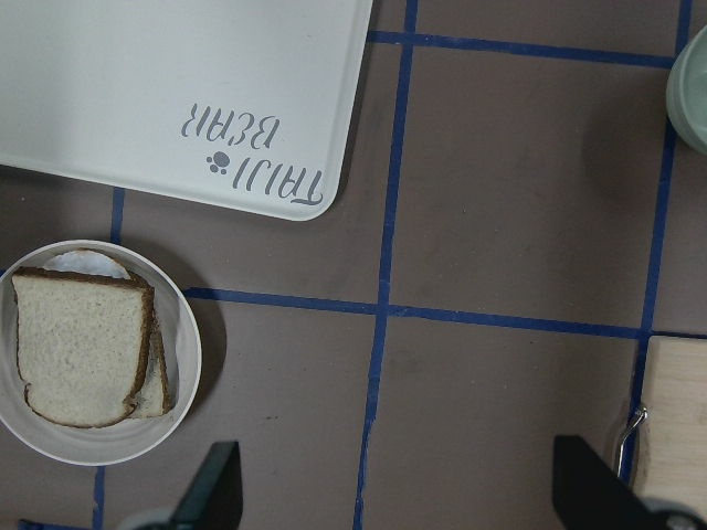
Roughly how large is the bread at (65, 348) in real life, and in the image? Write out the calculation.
True size ~ 10.9 cm
Edge pixels: (18, 343), (147, 357)
Size in pixels = sqrt((147 - 18)**2 + (357 - 343)**2) = 130 px
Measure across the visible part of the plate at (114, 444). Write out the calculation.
True size ~ 19.9 cm
Edge pixels: (100, 242), (100, 464)
Size in pixels = 464 - 242 = 222 px
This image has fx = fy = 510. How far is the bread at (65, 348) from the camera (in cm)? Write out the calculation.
Depth = focal length * true size / size in pixels = 510 * 10.9 / 130 = 42.8 cm
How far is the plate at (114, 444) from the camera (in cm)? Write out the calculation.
Depth = focal length * true size / size in pixels = 510 * 19.9 / 222 = 45.7 cm
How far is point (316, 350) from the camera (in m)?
0.47
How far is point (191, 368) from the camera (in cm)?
45.7
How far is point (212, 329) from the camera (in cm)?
46.9
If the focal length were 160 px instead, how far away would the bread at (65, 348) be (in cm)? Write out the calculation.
Depth = focal length * true size / size in pixels = 160 * 10.9 / 130 = 13.4 cm
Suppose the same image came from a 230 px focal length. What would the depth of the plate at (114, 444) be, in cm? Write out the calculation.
Depth = focal length * true size / size in pixels = 230 * 19.9 / 222 = 20.6 cm
